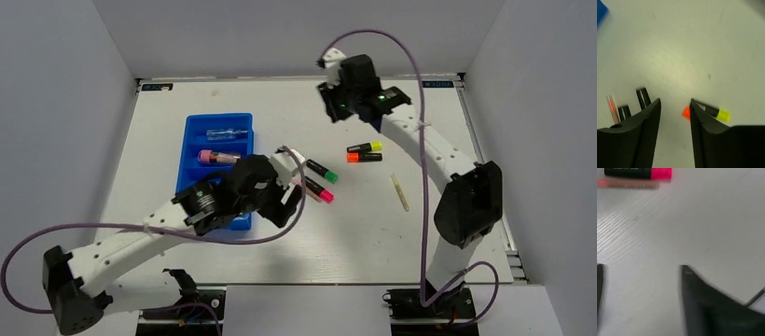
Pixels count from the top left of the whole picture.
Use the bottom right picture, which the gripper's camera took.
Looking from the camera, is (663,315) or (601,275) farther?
(663,315)

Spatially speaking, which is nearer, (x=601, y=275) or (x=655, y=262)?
(x=601, y=275)

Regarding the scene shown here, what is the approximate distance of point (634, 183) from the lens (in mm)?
364

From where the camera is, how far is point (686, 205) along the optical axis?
0.383 meters

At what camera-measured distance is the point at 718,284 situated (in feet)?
1.254

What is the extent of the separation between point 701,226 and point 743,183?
0.335 ft

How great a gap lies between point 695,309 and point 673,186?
317 millimetres

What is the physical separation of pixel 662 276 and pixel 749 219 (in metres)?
0.167

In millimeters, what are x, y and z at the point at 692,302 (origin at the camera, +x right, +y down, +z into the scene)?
(4, 20, 98)

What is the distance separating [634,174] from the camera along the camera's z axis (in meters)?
0.360

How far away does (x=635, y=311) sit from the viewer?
35.6 centimetres

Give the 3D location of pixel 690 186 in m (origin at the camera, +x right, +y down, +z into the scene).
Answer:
(0.015, -0.105, 0.387)

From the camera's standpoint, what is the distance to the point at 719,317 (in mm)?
72

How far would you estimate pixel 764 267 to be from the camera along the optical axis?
1.303 feet

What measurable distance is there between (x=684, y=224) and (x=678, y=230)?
0.043ft

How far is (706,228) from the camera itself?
386 mm

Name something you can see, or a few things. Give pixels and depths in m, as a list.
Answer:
- pink-capped highlighter (638, 170): 0.359 m
- thin pink stick (620, 184): 0.360 m

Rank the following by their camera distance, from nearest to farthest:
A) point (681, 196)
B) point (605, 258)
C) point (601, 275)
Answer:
point (601, 275), point (605, 258), point (681, 196)
